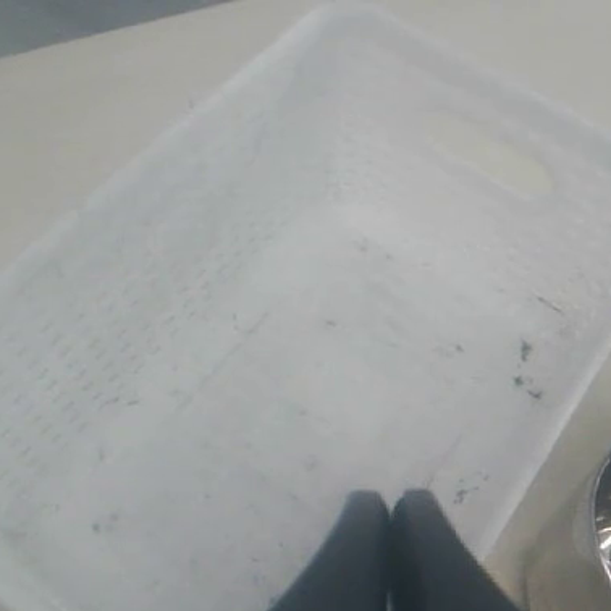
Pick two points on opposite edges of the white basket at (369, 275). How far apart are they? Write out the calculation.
True size ≈ 24.7 cm
Edge pixels: (13, 608), (582, 122)
Apparent size = √((582 - 13)² + (608 - 122)²) = 748 px
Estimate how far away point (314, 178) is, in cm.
33.2
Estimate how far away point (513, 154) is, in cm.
28.9
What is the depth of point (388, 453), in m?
0.30
